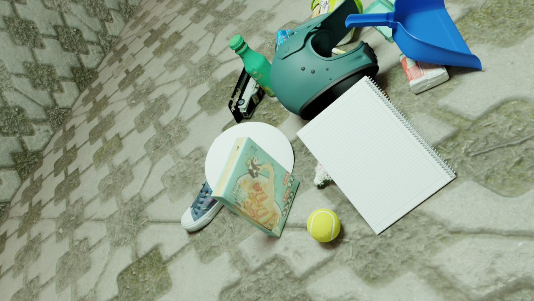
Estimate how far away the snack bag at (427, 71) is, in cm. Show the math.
Edge pixels: (401, 54), (417, 94)
Physical size ≈ 9.4 cm
Size in pixels = √((417 - 401)² + (94 - 54)²) = 43 px
Focal length ≈ 380 px
Distance = focal length · physical size / size in pixels = 380 · 9.4 / 43 = 83.1 cm
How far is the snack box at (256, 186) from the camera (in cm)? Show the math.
Edge pixels: (225, 163), (290, 208)
Physical size ≈ 17.2 cm
Size in pixels = √((290 - 225)² + (208 - 163)²) = 79 px
Distance = focal length · physical size / size in pixels = 380 · 17.2 / 79 = 82.7 cm
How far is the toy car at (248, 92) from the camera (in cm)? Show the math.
Edge pixels: (254, 80), (235, 120)
Physical size ≈ 14.0 cm
Size in pixels = √((254 - 235)² + (120 - 80)²) = 44 px
Distance = focal length · physical size / size in pixels = 380 · 14.0 / 44 = 120.9 cm
